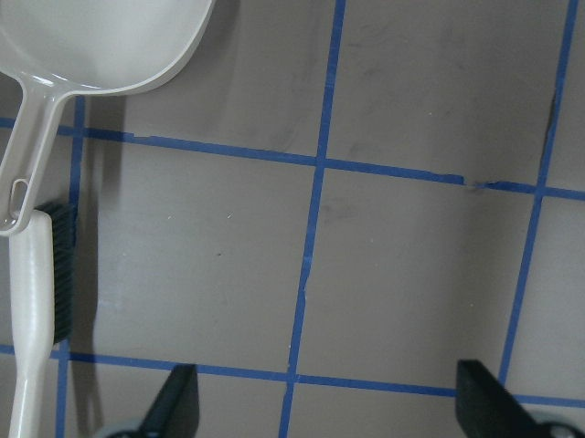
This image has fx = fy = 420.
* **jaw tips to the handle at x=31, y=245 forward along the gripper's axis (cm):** 23
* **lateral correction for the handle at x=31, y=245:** left
